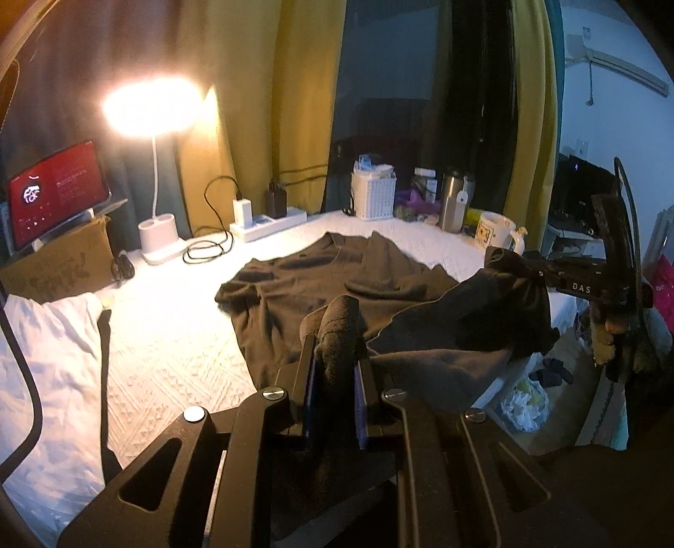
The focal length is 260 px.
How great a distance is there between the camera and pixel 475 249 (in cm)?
55.6

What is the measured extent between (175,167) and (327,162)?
1.186ft

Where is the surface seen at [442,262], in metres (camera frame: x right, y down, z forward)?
(0.219, -0.035, 0.500)

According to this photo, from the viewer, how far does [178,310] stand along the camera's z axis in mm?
342

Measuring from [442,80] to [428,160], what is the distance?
461 millimetres

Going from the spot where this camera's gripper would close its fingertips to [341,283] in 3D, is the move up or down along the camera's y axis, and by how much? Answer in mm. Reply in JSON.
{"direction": "up", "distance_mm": 29}

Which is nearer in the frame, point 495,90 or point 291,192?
point 291,192

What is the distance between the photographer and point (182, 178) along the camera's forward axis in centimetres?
46.4

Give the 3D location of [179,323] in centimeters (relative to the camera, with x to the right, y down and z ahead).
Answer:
(-22.3, 6.3, 32.0)

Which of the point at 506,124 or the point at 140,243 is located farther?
the point at 506,124

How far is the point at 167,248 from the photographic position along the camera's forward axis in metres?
0.476

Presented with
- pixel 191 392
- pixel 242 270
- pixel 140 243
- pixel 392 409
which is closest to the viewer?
pixel 392 409

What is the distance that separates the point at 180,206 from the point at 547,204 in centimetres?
129.1

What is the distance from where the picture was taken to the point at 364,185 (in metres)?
0.613

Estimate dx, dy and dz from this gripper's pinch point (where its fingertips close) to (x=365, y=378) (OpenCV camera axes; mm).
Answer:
(11, 0, -43)

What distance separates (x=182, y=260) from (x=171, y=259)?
3.0 cm

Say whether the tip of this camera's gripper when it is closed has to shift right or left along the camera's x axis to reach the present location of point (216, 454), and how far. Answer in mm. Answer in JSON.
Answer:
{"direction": "left", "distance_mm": 37}

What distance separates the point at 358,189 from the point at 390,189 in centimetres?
8.3

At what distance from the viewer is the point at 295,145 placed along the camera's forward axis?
0.548 m

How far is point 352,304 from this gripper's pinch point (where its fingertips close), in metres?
0.024

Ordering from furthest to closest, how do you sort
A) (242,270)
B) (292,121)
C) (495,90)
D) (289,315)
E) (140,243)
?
(495,90) → (292,121) → (140,243) → (242,270) → (289,315)

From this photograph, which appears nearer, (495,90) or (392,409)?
(392,409)

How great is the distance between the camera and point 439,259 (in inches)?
19.97

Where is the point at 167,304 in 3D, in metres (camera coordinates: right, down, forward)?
(-0.266, 0.040, 0.348)

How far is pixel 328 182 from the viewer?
0.651m

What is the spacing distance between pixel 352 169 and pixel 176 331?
0.565m

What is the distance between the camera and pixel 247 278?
39.7 centimetres
